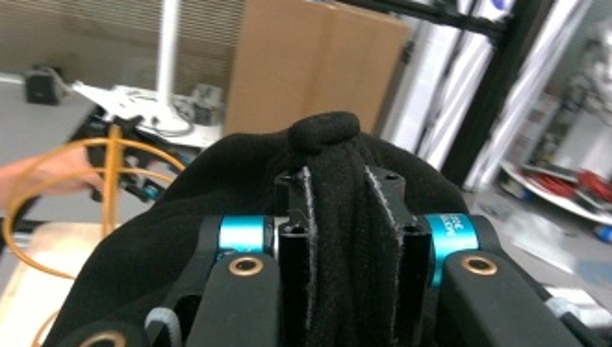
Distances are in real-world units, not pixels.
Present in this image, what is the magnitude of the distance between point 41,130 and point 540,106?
3071 millimetres

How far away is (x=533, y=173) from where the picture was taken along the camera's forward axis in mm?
2806

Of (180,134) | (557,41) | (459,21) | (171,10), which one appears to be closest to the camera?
(459,21)

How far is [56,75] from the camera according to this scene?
2.355 metres

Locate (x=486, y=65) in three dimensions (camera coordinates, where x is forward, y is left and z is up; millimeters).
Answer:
(1298, -574, 342)

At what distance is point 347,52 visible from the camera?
1.912 meters

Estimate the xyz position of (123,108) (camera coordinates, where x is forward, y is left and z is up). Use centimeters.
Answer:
(49.7, 22.8, 8.1)

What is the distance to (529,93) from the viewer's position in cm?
224.3

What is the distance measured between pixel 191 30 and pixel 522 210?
2.353 meters

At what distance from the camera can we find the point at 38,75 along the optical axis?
7.403ft

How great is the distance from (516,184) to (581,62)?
86.7 cm

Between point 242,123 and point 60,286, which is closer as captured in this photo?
point 60,286

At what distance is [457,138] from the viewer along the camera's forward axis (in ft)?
4.590

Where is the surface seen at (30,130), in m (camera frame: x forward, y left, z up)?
(2.029, 1.420, 0.220)

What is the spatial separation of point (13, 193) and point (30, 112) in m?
2.116

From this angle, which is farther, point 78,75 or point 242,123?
point 78,75

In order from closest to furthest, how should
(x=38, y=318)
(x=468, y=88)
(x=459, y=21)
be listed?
(x=38, y=318) → (x=459, y=21) → (x=468, y=88)

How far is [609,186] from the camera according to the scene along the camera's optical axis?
8.725ft

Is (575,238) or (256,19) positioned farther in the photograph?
(575,238)

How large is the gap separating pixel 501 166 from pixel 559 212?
0.468 metres

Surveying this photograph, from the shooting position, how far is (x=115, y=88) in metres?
2.598

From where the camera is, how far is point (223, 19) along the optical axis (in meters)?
2.426

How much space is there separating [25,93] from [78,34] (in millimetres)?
478
